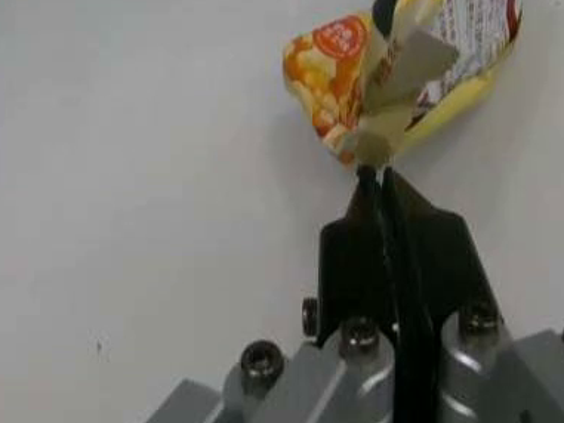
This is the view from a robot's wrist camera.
Q1. Which is at a greater distance from the camera, the tabletop @ (85, 169) or the orange-and-yellow snack wrapper @ (418, 36)?
A1. tabletop

Q2. Who's farther from the camera here, the point at (520, 371) or the point at (563, 102)?
A2. point at (563, 102)

Q3. Now find how far the tabletop @ (85, 169) is from the orange-and-yellow snack wrapper @ (418, 36). Give it in inches. A rough figure will do. Leave out the unit.
A3. 5

Q4. Tell me the distance from the camera to the point at (154, 145). Give it in inches. A rough figure will do. Leave out the unit.
A4. 7

Q5. Measured from the camera, is the point at (546, 385) farther than the point at (147, 62)?
A5. nope

Q6. I want to know how far the point at (385, 404) is from the camera. Give it in inches. A rough figure will do. Leave out the unit.
A6. 3

